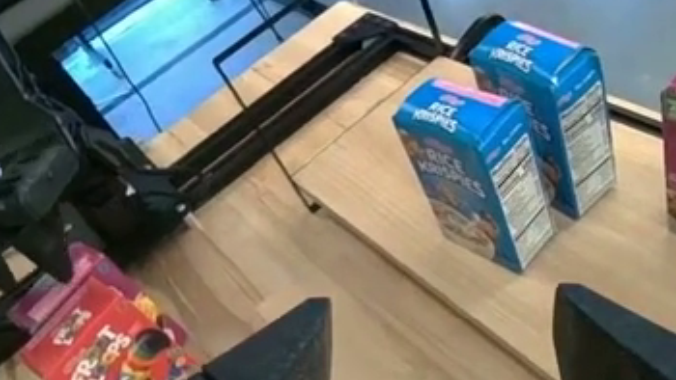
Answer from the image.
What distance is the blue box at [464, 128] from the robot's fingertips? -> Approx. 25.3 centimeters
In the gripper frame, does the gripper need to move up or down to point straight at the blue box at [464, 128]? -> Down
